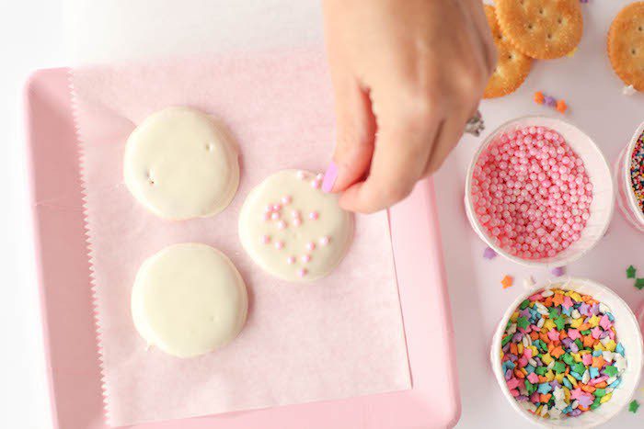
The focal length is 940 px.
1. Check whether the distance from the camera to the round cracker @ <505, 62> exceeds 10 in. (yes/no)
Yes
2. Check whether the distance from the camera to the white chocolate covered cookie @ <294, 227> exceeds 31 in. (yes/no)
No
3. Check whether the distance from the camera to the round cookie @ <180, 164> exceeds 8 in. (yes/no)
Yes
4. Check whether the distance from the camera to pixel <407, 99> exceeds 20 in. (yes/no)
No
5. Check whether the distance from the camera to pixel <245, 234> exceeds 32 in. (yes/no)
No
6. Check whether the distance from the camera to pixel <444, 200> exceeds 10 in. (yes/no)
Yes
